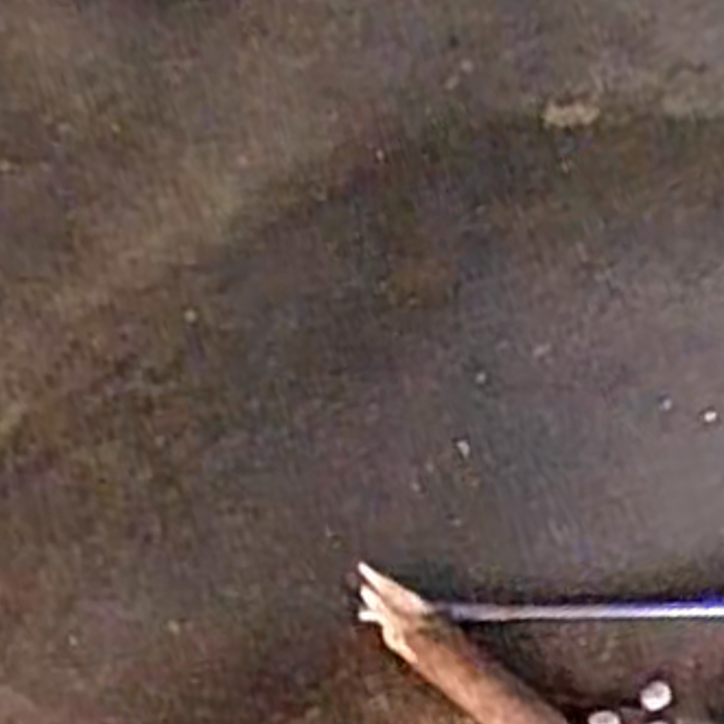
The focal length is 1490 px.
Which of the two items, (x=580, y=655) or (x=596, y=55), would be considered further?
(x=596, y=55)

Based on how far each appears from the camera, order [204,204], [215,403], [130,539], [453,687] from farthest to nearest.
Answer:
[204,204]
[215,403]
[130,539]
[453,687]

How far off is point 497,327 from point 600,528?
0.883ft

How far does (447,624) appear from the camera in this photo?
1494mm

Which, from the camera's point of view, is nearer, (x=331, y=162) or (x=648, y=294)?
(x=648, y=294)

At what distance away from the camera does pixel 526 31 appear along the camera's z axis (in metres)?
2.072

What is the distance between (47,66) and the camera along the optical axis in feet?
6.820

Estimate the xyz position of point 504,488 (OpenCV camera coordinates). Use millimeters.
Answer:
(161, 143, 1677)

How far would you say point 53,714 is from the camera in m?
1.553

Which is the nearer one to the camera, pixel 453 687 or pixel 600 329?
pixel 453 687

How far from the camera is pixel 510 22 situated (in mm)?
2063

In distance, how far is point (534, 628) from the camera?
1491 mm

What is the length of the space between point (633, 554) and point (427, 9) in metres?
0.759

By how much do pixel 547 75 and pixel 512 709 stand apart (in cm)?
94.7

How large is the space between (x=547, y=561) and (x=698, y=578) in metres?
0.170

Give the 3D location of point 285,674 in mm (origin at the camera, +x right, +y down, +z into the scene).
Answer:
(-78, 321, 1531)

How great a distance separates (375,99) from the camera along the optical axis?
84.77 inches

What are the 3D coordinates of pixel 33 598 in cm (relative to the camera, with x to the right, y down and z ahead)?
(-34.7, 25.2, 161.6)

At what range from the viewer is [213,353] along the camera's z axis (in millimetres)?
1858

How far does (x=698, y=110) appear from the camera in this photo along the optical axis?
219.9 cm

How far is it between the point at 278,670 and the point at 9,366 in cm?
52.1

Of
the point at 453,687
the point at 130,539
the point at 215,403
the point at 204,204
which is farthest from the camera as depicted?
the point at 204,204

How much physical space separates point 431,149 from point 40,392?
30.02 inches
